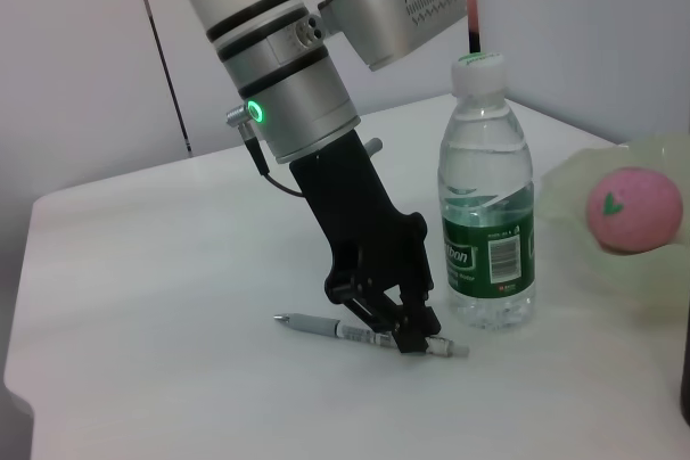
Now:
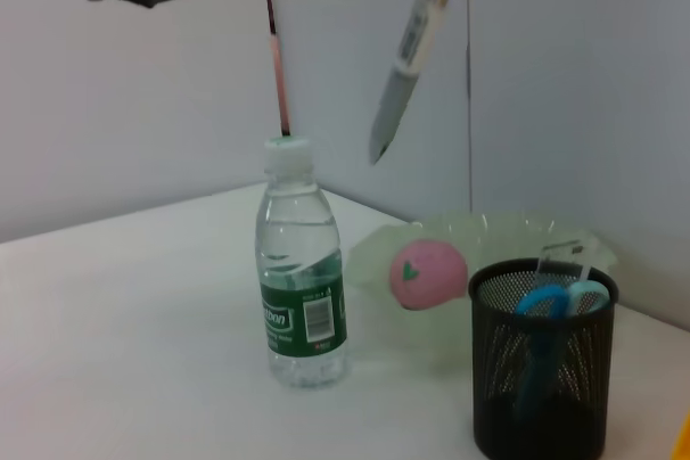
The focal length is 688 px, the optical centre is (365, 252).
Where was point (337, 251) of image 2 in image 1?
[529, 183]
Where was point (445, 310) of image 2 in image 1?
[656, 256]
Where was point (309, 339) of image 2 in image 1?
[492, 280]
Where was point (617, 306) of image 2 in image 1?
out of view
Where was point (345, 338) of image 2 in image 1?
[533, 280]
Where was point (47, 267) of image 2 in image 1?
[239, 183]
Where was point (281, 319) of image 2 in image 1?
[463, 257]
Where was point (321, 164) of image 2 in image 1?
[512, 75]
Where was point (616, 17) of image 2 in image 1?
out of view
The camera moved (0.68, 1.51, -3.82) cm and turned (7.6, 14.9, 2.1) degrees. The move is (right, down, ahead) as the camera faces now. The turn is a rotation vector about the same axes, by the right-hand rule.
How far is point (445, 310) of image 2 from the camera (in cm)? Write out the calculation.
Match in image 1: (656, 256)
Lens distortion: small
Corrected for the turn = (656, 256) rotated by (-7.6, -14.9, -2.1) degrees = (465, 338)
Shift in y = 338 - 310 = 28 px
Pixels from centre = 338 - 252 = 86 px
Depth = (focal length × move down - pixels from centre × move ahead) / shift = (688 × 1.51 - 86 × (-3.82)) / 28 = (1038.88 - (-328.52)) / 28 = 1367.4 / 28 = 48.8 cm
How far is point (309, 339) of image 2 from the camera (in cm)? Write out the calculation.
Match in image 1: (492, 280)
Lens distortion: small
Corrected for the turn = (492, 280) rotated by (-7.6, -14.9, -2.1) degrees = (314, 370)
Shift in y = 370 - 339 = 31 px
Pixels from centre = 370 - 252 = 118 px
Depth = (focal length × move down - pixels from centre × move ahead) / shift = (688 × 1.51 - 118 × (-3.82)) / 31 = (1038.88 - (-450.76)) / 31 = 1489.64 / 31 = 48.1 cm
